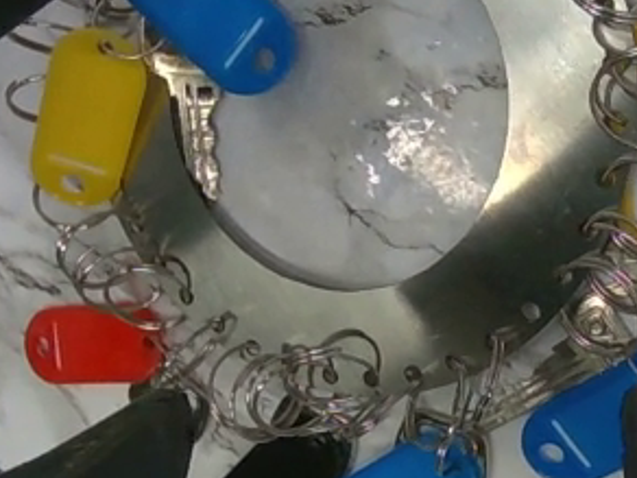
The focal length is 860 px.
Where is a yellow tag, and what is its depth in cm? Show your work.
Position in the image: (92, 97)
Edges: (40, 106), (135, 128)
Size in pixels = √((135 − 40)² + (128 − 106)²) = 98 px
True size ≈ 2.3 cm
Depth = focal length × true size ÷ size in pixels = 860 × 2.3 ÷ 98 = 20.2 cm
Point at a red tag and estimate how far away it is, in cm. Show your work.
Position in the image: (77, 343)
Edges: (93, 311), (93, 383)
Size in pixels = 383 − 311 = 72 px
True size ≈ 2.0 cm
Depth = focal length × true size ÷ size in pixels = 860 × 2.0 ÷ 72 = 23.9 cm
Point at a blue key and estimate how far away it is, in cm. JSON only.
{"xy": [219, 16], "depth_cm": 19.2}
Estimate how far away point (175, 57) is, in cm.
20.4
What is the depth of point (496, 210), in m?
0.190
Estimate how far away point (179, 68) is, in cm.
20.5
